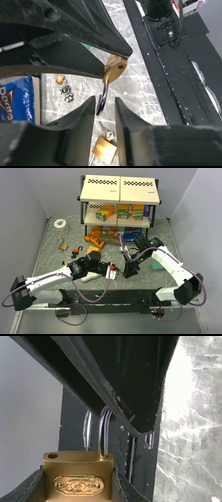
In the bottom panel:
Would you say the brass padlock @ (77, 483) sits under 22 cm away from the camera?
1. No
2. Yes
2
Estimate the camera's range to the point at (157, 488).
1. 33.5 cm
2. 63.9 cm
1
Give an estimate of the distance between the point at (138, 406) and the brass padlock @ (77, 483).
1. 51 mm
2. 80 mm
1
